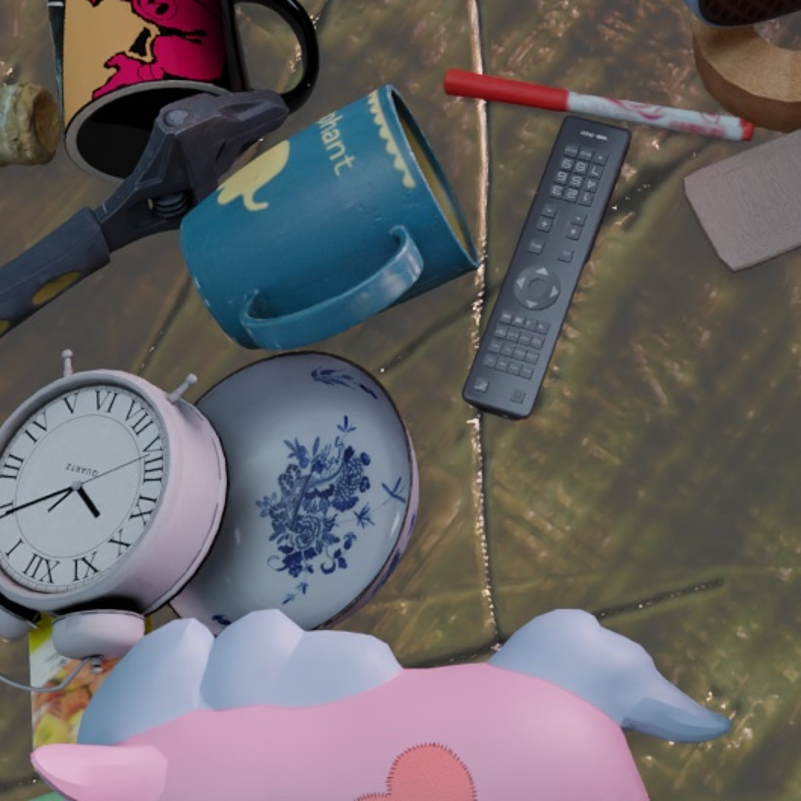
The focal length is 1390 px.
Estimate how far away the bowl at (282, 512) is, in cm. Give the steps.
Endpoints: (305, 352), (305, 630)
Actual size ≈ 10.9 cm
Size in pixels = 630 - 352 = 278 px
Depth = focal length × actual size / size in pixels = 1390 × 10.9 / 278 = 54.5 cm
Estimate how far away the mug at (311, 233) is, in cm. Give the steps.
Endpoints: (198, 293), (443, 171)
Actual size ≈ 11.1 cm
Size in pixels = √((443 - 198)² + (293 - 171)²) = 274 px
Depth = focal length × actual size / size in pixels = 1390 × 11.1 / 274 = 56.3 cm
